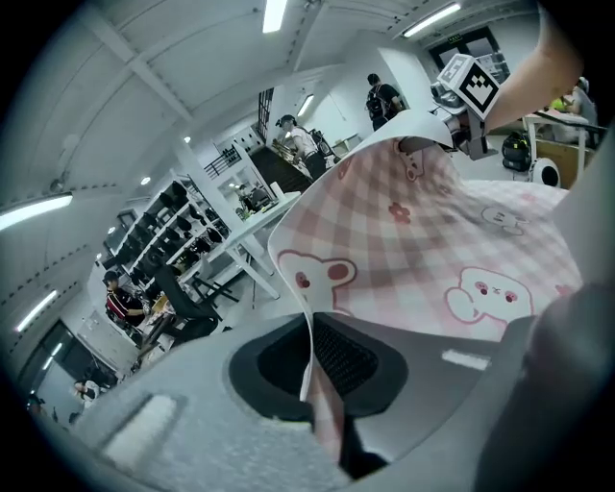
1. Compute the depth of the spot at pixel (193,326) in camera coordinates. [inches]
36.4
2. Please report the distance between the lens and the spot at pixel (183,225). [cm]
166.4
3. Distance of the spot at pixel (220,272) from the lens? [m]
2.596
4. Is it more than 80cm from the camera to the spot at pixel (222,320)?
Yes
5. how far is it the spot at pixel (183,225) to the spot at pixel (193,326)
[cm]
145.2
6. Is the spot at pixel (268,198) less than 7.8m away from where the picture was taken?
Yes
